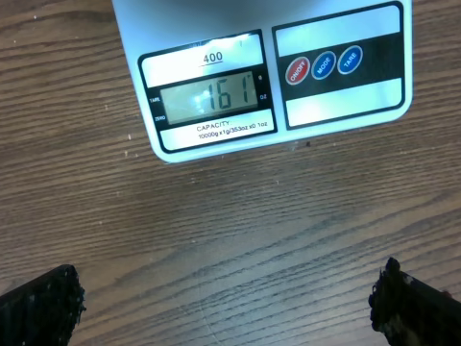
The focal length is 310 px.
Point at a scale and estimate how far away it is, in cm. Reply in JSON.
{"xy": [261, 19], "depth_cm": 16.2}
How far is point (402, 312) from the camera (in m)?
0.085
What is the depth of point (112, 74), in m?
0.189
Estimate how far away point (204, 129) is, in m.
0.180
